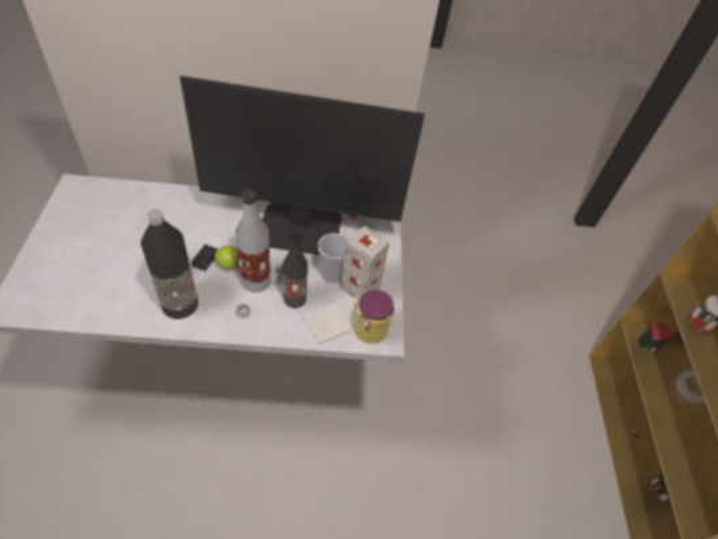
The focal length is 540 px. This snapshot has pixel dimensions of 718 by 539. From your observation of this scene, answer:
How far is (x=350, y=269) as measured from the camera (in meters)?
1.30

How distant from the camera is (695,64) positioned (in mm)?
2005

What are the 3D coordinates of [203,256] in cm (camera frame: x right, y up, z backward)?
(-40.0, 3.5, -137.9)

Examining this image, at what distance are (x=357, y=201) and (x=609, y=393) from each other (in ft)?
4.48

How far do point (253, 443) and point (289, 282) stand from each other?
82.6cm

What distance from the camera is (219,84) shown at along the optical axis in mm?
1176

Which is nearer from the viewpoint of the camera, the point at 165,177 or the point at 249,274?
the point at 249,274

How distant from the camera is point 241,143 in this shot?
129.1cm

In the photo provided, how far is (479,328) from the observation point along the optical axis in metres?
2.23

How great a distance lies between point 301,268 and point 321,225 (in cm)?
31.0

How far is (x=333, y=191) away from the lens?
1375 millimetres

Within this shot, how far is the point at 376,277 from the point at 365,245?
0.11m

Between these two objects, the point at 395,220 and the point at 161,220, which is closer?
the point at 161,220

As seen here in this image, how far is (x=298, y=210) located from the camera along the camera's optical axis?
145.5cm

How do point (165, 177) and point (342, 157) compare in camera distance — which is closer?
point (342, 157)

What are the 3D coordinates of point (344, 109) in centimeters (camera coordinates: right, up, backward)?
(-3.3, 35.3, -118.5)

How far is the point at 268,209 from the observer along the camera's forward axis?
1.53 meters
